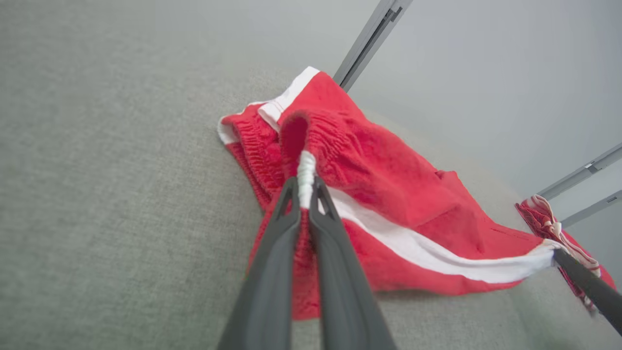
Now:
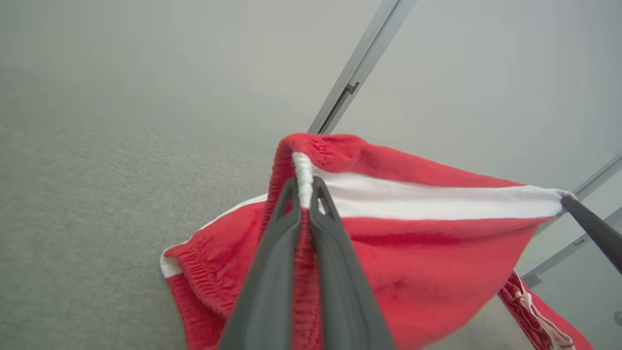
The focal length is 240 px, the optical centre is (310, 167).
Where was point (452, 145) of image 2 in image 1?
[494, 86]
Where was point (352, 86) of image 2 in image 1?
[393, 12]
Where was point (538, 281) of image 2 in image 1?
hidden
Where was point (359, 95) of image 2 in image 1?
[400, 22]
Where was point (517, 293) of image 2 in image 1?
[547, 222]
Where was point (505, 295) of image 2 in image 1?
[534, 224]
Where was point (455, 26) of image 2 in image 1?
out of view
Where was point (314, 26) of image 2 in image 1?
out of view
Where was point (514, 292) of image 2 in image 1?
[544, 221]
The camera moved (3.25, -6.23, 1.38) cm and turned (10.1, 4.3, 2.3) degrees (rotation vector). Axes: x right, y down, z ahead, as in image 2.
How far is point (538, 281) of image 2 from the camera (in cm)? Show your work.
Same point in image 1: hidden, so can't triangulate
Depth ≈ 101.3 cm
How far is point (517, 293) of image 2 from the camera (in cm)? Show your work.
Same point in image 1: (547, 222)
Lens distortion: too large to triangulate
Depth ≈ 37.2 cm
